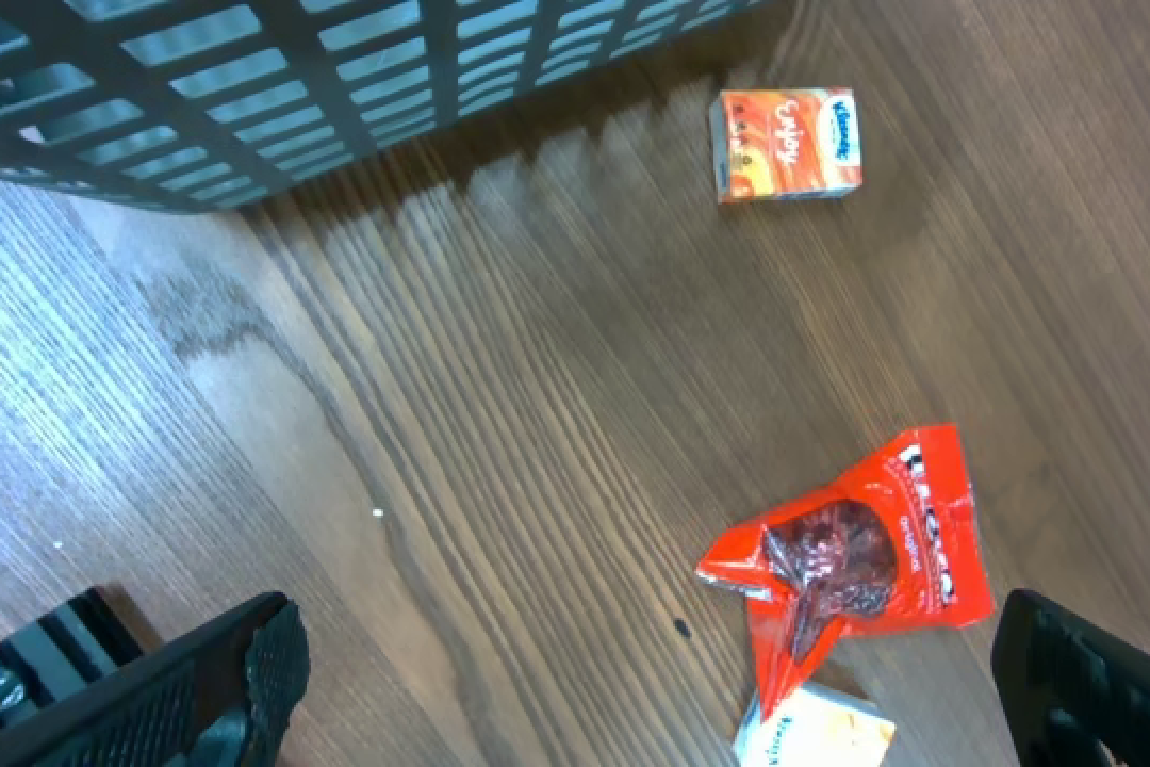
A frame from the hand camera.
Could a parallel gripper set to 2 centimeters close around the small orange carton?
no
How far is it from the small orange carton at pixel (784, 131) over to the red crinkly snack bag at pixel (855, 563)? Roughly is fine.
About 22 centimeters, straight-line.
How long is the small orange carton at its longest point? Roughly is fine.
Approximately 8 centimeters.
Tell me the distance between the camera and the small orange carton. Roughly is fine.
About 35 centimeters.
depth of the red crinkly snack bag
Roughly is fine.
34 centimeters from the camera.
